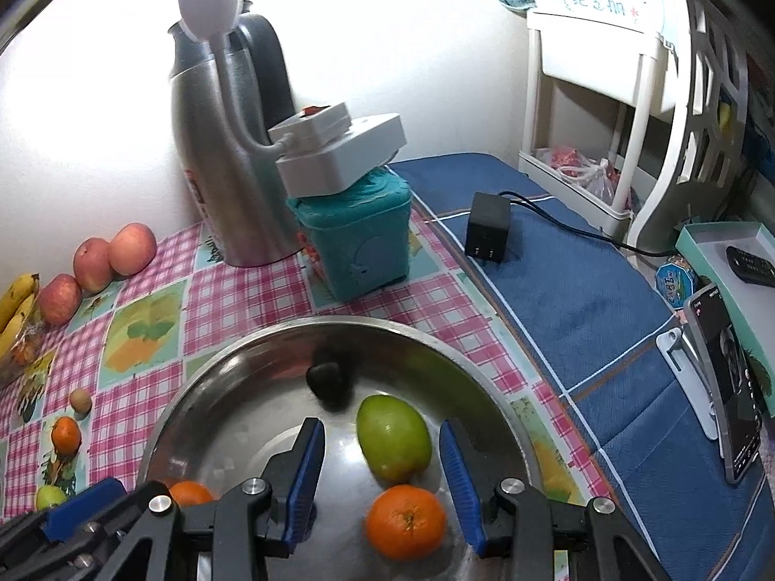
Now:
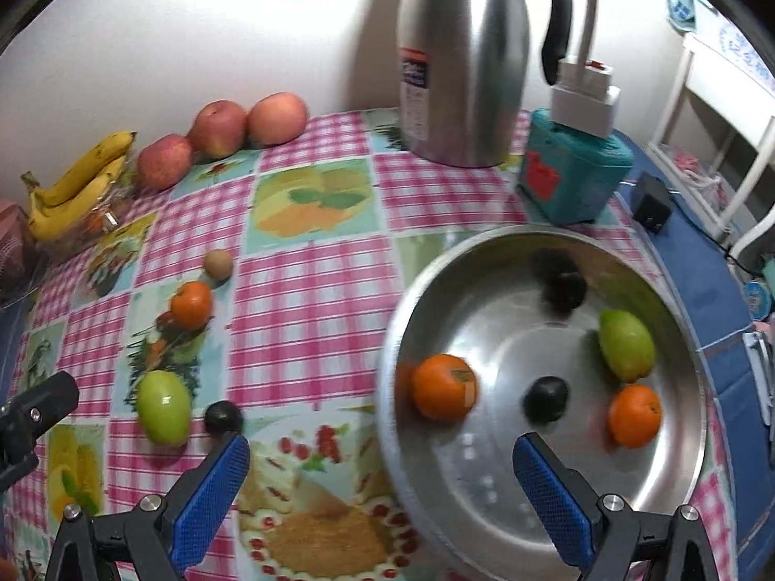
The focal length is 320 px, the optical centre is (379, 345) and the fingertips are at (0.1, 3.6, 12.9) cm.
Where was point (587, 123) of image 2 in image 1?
[314, 184]
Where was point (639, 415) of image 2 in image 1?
[390, 526]
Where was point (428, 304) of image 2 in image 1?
[176, 430]
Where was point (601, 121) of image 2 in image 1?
[327, 176]
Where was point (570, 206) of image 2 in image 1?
[345, 279]
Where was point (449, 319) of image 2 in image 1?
[217, 436]
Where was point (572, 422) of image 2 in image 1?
[322, 540]
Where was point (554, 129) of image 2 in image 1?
[297, 204]
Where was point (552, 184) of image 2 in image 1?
[319, 262]
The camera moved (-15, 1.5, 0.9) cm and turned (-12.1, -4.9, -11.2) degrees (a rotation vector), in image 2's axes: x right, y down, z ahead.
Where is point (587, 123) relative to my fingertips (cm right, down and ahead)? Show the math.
Same point in image 1: (314, 184)
Lens distortion: too large to triangulate
Depth ≈ 14.8 cm
Right of the camera ≈ 14.8 cm
Down from the camera ≈ -15.7 cm
Offset = (right, down, depth) − fingertips = (14.8, -15.7, 14.8) − (0.1, 3.6, 12.9) = (14.7, -19.3, 1.9) cm
Is that point where the fingertips would close? no
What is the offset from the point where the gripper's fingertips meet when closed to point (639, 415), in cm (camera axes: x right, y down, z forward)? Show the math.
Same point in image 1: (390, 526)
Lens distortion: too large to triangulate
Depth ≈ 13.7 cm
Right of the camera ≈ 15.2 cm
Down from the camera ≈ 4.1 cm
Offset = (right, down, depth) − fingertips = (15.2, 4.1, 13.7) − (0.1, 3.6, 12.9) = (15.1, 0.5, 0.8) cm
Is that point where the fingertips would close? no
